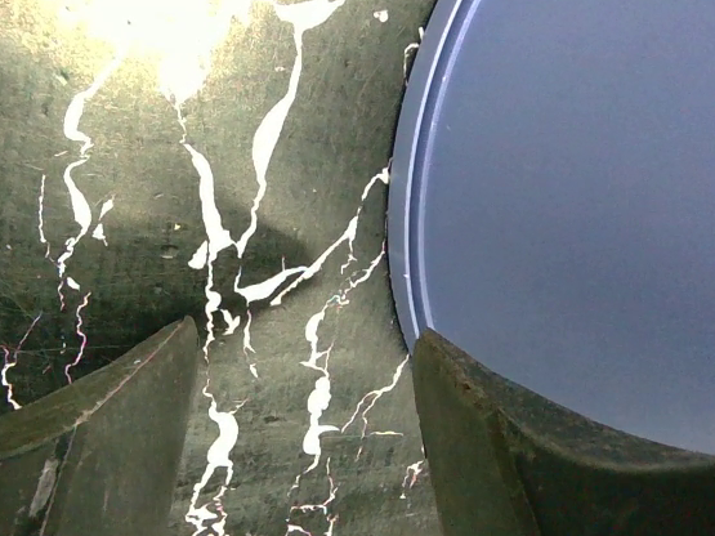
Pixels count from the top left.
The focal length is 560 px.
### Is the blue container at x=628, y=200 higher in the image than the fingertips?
yes

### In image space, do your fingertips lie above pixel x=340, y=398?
yes

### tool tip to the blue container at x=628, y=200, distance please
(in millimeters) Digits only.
88

